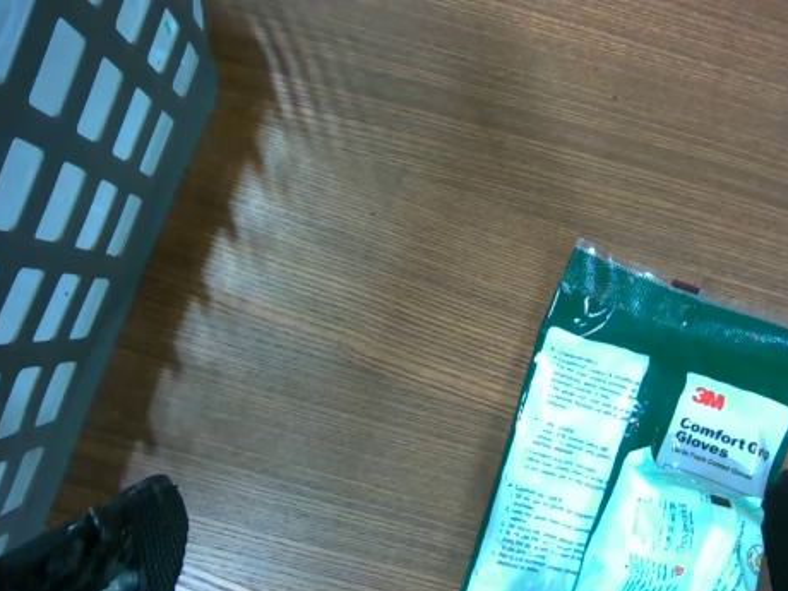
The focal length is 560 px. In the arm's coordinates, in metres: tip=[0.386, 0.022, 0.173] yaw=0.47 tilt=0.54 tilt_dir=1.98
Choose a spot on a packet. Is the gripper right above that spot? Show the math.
Packet: pixel (658, 410)
Where the gripper would land: (459, 407)
Error right in the image ≈ 0.096 m
Error up in the image ≈ 0.001 m
Image right, in the arm's axes = (cos(yaw), sin(yaw)) = (cos(0.47), sin(0.47)) = (0.892, 0.453)
Image up, in the arm's axes = (-sin(yaw), cos(yaw)) = (-0.453, 0.892)
Move = error right * image right + error up * image up = 0.096 * (0.892, 0.453) + 0.001 * (-0.453, 0.892) = (0.085, 0.044) m
New position = tip + move = (0.386, 0.022) + (0.085, 0.044) = (0.471, 0.066) m
Distance to move = sqrt(0.085^2 + 0.044^2) = 0.096 m
Lined up (within 0.02 m)? 0.096 >= 0.02, so no
